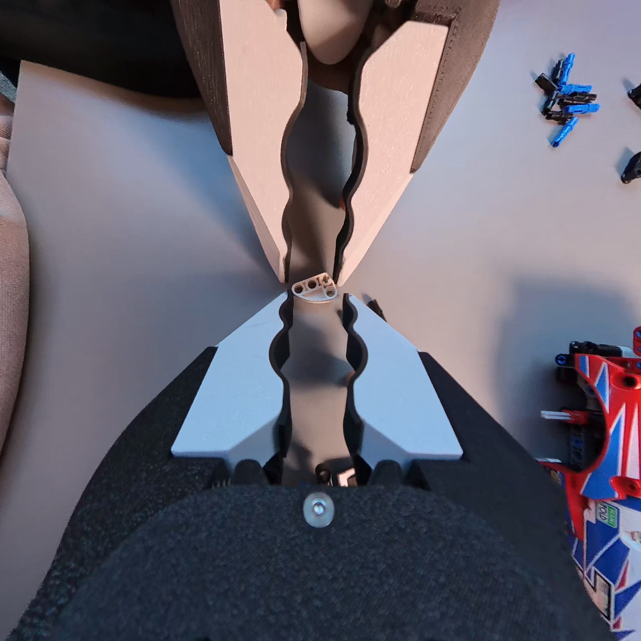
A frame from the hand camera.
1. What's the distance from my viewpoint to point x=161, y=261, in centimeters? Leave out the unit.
14.9
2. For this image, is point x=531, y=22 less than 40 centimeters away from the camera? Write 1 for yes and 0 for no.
1
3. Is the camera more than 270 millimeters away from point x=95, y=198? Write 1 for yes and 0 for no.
0
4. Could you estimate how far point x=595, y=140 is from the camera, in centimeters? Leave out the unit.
19.2
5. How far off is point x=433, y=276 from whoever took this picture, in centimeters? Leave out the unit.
16.9
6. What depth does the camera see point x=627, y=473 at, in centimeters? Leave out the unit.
12.5
